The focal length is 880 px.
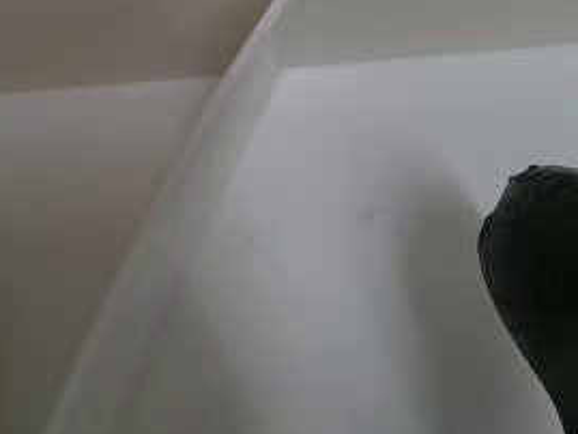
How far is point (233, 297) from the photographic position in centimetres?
11.3

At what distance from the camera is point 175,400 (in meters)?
0.11

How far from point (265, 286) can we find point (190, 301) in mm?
10

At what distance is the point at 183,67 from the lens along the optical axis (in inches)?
4.56

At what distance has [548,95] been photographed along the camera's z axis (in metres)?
0.14

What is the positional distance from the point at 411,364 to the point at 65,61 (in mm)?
58

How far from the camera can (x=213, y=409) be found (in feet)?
0.35

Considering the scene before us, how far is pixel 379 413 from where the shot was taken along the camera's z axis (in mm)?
111

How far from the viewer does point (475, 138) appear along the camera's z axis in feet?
0.43

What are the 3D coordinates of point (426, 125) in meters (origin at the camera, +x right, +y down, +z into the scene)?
(0.019, -0.013, 0.130)

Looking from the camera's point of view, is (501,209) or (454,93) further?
(454,93)

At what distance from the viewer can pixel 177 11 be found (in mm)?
104

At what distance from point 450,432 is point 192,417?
0.103ft

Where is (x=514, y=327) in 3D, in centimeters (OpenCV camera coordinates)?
(2.4, 1.2, 9.9)

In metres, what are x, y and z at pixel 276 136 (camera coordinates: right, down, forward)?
(-0.002, -0.011, 0.122)

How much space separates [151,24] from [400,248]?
0.146 feet

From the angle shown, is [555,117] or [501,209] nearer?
[501,209]

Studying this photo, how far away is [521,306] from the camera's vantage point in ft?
0.32

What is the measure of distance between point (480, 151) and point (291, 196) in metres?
0.03

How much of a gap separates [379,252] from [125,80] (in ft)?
0.13
